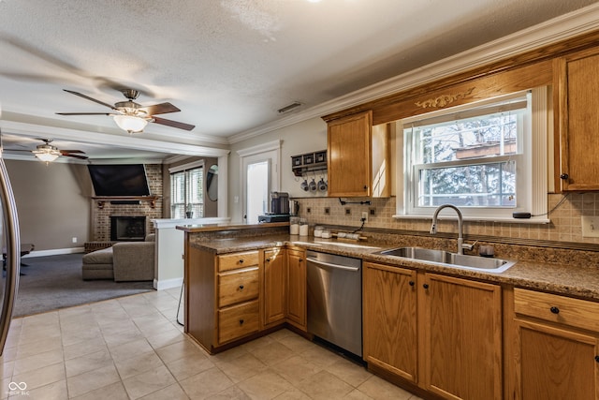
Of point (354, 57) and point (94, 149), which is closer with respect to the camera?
point (354, 57)

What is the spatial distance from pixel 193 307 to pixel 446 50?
311 cm

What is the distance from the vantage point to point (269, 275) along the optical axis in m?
2.73

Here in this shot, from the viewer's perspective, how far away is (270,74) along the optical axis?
8.71 feet

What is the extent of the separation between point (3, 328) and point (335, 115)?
2.71m

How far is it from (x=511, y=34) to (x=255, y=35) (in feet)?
5.90

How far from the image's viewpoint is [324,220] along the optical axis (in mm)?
3457

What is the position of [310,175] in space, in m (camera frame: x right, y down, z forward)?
(0.14, -0.31, 3.63)

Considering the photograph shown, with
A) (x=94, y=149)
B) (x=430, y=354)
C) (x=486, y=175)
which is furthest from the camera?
(x=94, y=149)

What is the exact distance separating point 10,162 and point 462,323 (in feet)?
30.2

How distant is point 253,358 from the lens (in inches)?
93.8

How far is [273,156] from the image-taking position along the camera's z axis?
4223 mm

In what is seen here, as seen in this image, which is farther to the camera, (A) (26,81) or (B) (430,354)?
(A) (26,81)

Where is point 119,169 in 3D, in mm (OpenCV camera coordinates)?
(-4556, -781, 7250)

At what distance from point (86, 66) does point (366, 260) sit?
284 centimetres

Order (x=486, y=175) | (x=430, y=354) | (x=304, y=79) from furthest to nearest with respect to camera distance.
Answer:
1. (x=304, y=79)
2. (x=486, y=175)
3. (x=430, y=354)

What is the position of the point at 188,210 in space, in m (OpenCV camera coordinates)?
(-2.57, 0.24, 6.64)

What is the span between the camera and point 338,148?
2.92 m

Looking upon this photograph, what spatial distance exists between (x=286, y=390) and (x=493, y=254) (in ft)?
5.73

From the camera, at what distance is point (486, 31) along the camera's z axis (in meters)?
1.99

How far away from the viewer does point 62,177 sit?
23.7 ft

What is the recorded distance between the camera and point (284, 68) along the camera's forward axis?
2549 mm
